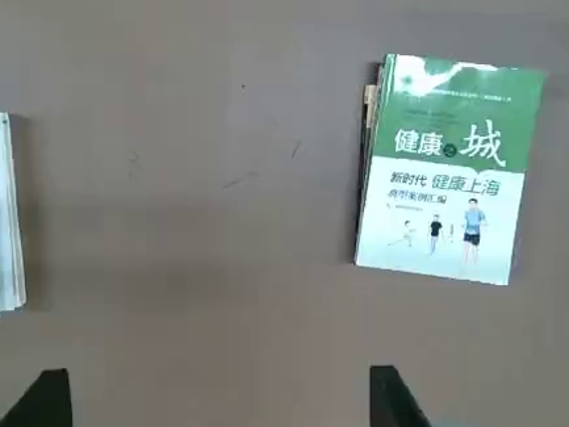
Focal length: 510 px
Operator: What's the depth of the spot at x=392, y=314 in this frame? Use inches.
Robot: 25.3in
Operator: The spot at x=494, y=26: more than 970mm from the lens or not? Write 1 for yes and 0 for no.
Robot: 0
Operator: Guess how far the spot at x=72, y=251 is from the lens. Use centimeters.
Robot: 61.8cm
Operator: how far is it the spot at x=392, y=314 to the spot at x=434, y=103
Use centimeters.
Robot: 26.0cm
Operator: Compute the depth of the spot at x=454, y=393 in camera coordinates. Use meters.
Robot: 0.659m
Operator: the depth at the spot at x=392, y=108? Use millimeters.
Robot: 565mm
